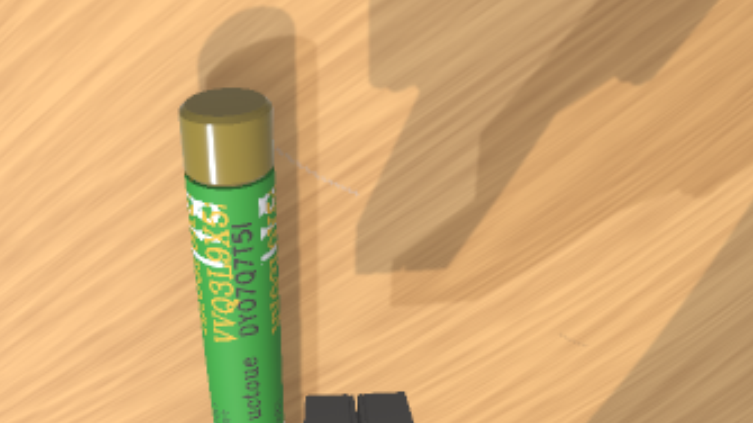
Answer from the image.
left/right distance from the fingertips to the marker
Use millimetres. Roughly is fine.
20mm to the left

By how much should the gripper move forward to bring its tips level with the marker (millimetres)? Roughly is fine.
7mm

